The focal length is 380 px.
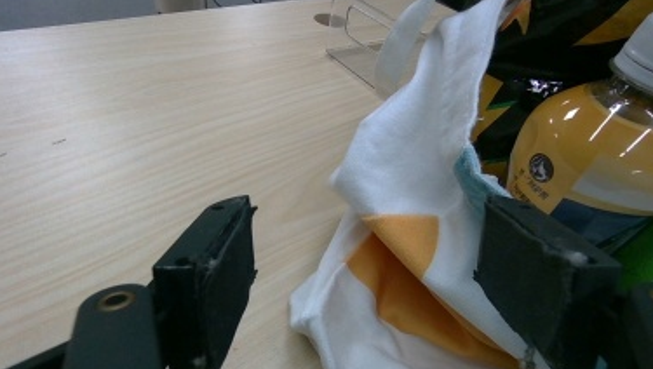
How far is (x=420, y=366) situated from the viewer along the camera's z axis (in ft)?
0.605

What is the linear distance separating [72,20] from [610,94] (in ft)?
7.405

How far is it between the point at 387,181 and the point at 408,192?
0.011 m

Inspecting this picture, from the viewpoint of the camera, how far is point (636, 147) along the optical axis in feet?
0.407

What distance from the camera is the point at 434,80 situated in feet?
0.577

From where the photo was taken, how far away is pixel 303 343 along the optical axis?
0.643ft

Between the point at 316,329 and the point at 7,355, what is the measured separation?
5.55 inches

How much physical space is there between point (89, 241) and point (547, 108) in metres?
0.249

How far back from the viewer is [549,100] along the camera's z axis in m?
0.155

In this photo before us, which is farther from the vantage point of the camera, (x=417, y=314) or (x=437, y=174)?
(x=417, y=314)

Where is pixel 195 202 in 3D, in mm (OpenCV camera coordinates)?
(-88, 12, 257)

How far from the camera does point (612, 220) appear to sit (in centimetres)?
13.6

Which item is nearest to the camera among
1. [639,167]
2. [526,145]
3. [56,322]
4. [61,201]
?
[639,167]

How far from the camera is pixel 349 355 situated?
0.568ft

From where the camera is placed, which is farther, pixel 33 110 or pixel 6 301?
pixel 33 110

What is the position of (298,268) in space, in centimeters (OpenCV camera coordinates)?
(-1.7, 5.1, 23.0)

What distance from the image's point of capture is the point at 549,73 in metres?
0.177
